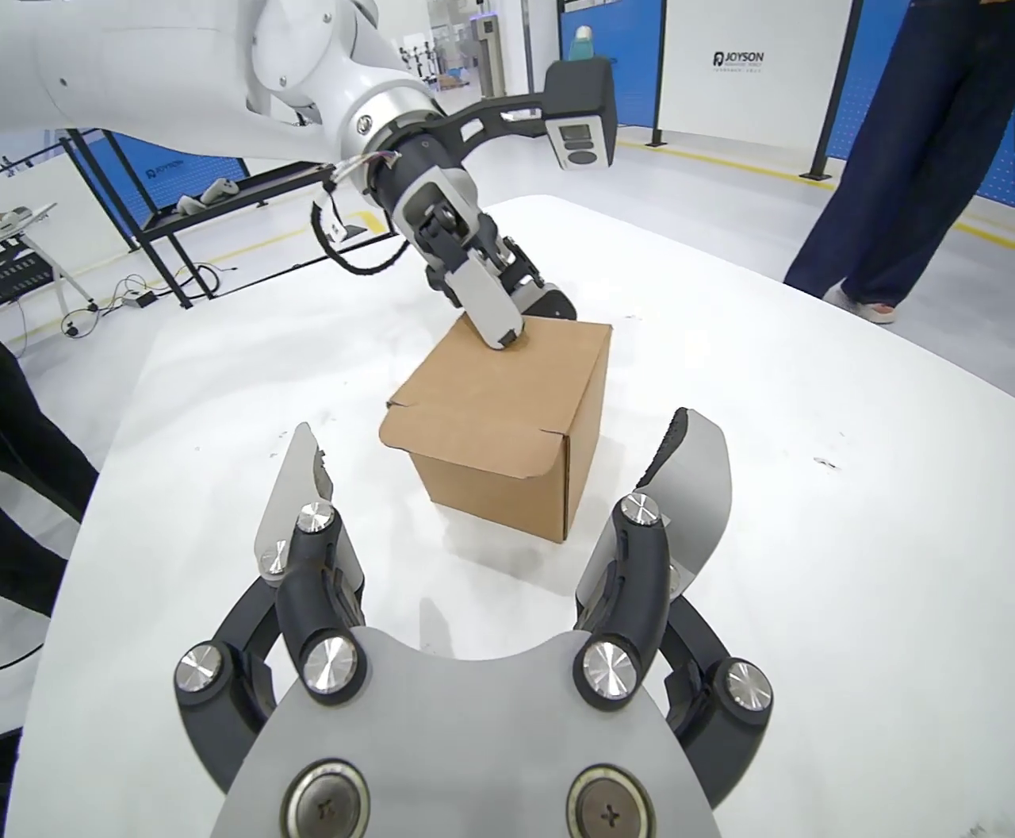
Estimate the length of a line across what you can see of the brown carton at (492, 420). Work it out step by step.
True span ≈ 9.7 cm
Edge pixels: (466, 511), (517, 339)
Span in the image = sqrt((517 - 466)^2 + (511 - 339)^2) = 179 px
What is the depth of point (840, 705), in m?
0.127
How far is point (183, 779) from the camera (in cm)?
15.4
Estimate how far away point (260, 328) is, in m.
0.434
